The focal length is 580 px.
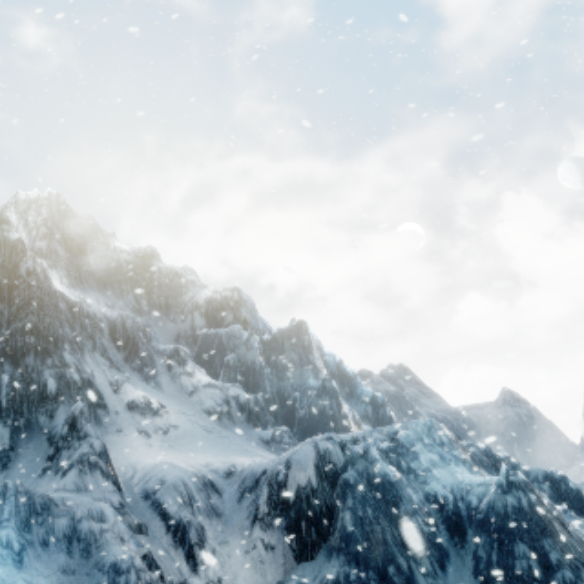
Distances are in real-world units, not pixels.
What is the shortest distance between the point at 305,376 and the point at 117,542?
75.4 ft

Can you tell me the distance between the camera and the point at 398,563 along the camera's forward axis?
51.2 ft

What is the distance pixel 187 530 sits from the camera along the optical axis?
16051mm

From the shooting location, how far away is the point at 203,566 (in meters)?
15.5

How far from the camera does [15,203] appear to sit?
4194 cm

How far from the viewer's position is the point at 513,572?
14.8m

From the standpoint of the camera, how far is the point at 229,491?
1955 centimetres

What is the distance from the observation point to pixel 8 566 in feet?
40.4

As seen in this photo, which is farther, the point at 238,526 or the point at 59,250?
the point at 59,250

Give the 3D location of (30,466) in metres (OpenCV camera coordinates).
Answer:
(-9.36, 6.06, 20.87)

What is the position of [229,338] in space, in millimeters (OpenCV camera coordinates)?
(-4191, 2761, 37372)

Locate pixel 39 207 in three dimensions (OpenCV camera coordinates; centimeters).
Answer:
(-1936, -643, 4215)

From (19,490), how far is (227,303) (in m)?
27.6

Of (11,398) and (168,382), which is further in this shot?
(168,382)

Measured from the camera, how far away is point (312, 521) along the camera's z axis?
16.8 m

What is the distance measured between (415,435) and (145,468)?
9150 mm

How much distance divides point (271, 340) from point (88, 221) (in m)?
18.8

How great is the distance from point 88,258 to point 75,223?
380cm

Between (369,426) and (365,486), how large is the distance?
20.7 metres

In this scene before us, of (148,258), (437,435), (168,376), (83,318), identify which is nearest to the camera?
(437,435)

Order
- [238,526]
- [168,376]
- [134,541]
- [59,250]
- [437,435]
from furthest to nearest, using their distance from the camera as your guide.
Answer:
[59,250] → [168,376] → [437,435] → [238,526] → [134,541]

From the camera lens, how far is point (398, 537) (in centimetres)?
1615

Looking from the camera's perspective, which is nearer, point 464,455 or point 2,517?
point 2,517
